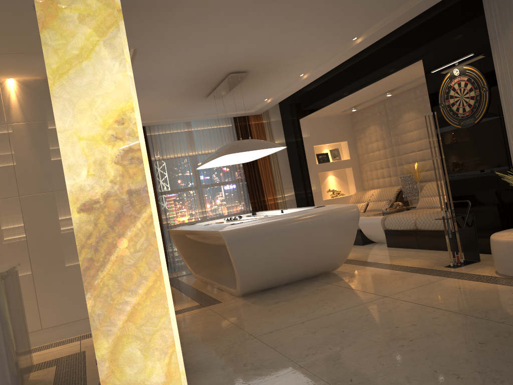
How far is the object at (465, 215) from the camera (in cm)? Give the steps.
Opposite edges: (461, 200), (463, 228)
True span ≈ 29.6 cm
Span in pixels = √((463 − 461)² + (228 − 200)²) = 28 px
Focal length ≈ 440 px
Depth = focal length × true span / span in pixels = 440 × 29.6 / 28 = 465.1 cm
